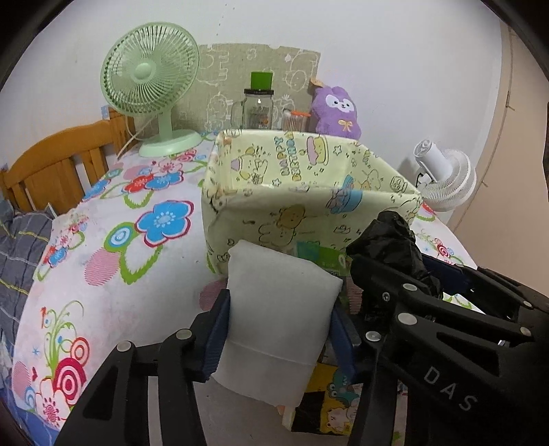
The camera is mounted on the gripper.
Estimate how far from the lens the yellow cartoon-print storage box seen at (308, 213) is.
149 mm
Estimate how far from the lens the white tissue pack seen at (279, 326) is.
98 mm
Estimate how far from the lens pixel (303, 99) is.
535 mm
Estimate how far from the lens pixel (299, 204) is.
139 mm
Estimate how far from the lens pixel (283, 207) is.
138 mm
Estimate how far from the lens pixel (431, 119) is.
598 mm
